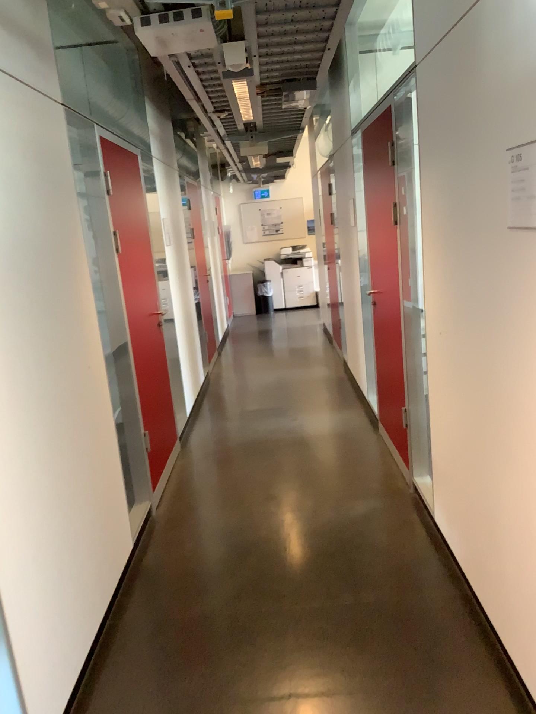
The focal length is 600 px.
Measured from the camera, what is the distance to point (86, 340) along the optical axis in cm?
253

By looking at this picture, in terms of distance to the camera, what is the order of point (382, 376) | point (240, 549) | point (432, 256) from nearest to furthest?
point (432, 256) < point (240, 549) < point (382, 376)

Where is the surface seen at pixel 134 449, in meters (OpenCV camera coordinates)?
(-0.72, 0.54, 3.23)

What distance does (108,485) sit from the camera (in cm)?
265

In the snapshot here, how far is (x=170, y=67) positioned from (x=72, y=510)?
80.0 inches

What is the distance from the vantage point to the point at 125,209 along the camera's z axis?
3.51 meters

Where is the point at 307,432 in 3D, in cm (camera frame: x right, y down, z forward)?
(31, 63, 454)

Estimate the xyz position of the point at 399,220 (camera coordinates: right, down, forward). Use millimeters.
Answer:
(697, -678, 3137)

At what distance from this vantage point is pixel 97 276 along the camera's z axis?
293 centimetres

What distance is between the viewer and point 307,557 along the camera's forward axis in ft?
9.36

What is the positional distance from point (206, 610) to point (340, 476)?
1.42 m

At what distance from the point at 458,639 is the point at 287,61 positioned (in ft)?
8.39

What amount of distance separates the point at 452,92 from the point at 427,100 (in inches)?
14.8

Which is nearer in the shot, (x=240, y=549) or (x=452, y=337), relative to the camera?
(x=452, y=337)

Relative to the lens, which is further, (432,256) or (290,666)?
(432,256)

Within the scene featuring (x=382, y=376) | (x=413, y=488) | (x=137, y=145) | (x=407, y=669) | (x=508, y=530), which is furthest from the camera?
(x=137, y=145)

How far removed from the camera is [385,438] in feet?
13.3

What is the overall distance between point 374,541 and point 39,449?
5.63 feet

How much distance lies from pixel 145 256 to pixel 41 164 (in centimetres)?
172

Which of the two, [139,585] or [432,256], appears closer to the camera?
[432,256]

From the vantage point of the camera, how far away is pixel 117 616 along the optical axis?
100 inches

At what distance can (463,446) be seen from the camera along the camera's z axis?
2.24 meters

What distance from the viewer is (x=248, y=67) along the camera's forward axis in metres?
2.74
